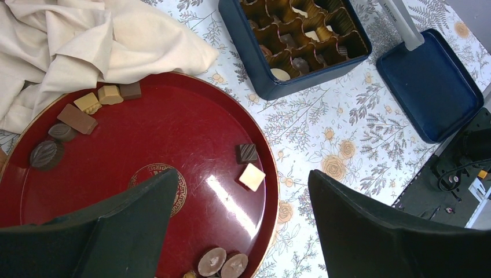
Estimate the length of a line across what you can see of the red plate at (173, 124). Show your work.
Real span ≈ 29.5 cm
Edges: (27, 130), (277, 210)
Span in pixels = √((277 - 27)² + (210 - 130)²) = 262 px
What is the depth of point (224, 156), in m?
0.333
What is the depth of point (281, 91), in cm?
34.8
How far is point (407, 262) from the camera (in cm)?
5.9
